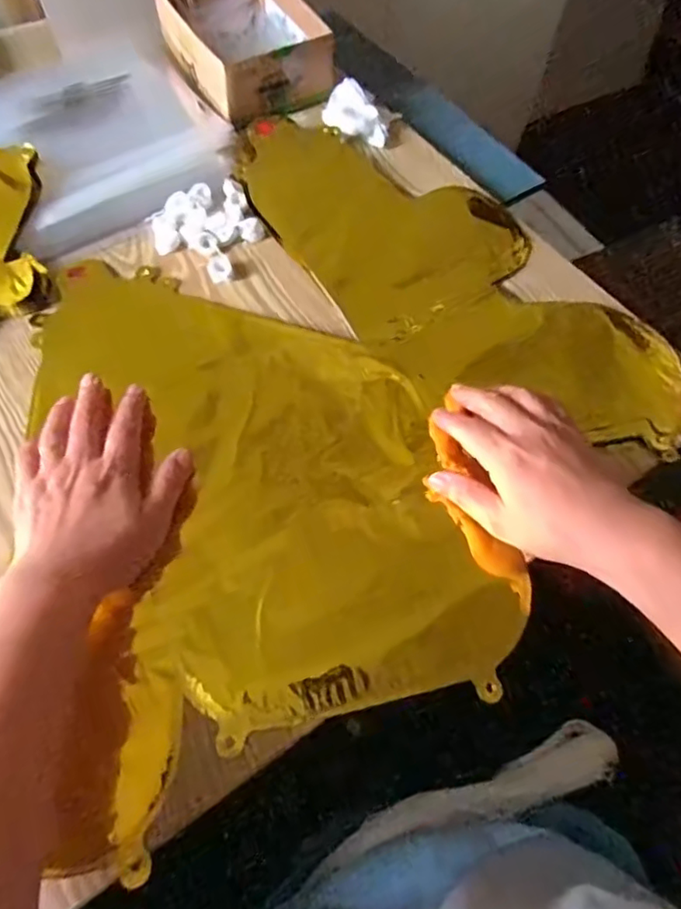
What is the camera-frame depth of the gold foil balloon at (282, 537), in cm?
43.1
